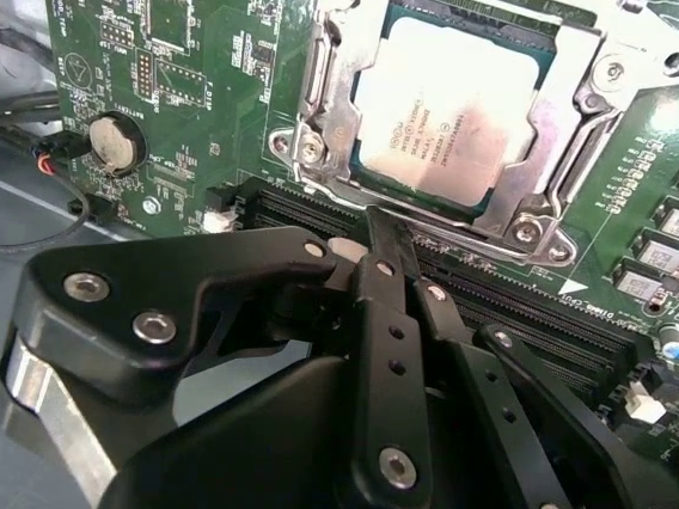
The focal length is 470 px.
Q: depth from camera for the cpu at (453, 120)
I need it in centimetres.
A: 12.7
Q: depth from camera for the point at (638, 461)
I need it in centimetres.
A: 8.9
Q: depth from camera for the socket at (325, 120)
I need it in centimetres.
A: 14.3
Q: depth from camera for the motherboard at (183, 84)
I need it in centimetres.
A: 16.3
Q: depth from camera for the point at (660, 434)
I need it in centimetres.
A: 16.2
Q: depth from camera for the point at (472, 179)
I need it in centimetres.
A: 13.4
